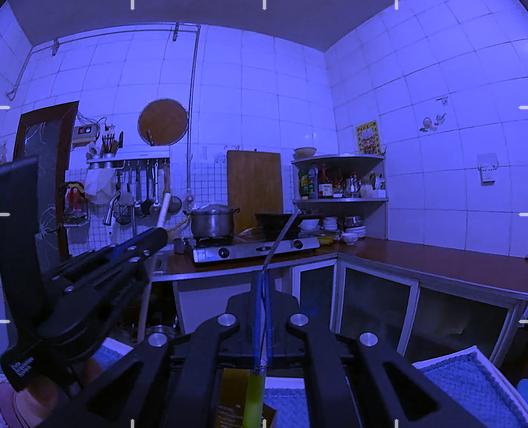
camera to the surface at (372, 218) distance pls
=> 5.4 feet
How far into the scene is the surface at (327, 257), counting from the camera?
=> 4.0 feet
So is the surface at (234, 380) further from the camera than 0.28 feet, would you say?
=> yep
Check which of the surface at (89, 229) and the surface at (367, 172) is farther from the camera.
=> the surface at (367, 172)
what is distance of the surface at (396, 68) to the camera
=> 4.0 feet
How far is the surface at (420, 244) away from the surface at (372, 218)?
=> 1.6 feet
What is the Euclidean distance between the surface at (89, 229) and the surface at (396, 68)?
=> 8.3 feet
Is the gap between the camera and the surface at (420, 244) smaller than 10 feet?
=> yep
